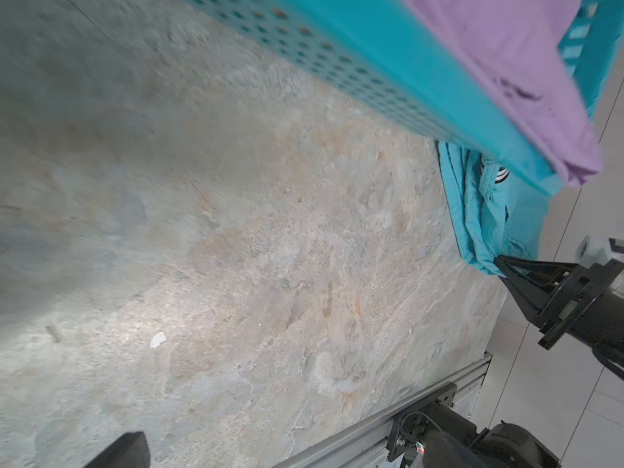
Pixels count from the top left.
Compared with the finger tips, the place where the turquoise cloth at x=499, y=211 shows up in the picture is higher.
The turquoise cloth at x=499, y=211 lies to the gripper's right.
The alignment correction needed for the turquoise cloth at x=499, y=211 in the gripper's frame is 24.6 cm to the right and 2.5 cm down.
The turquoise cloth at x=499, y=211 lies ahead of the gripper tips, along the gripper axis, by 28.6 cm.
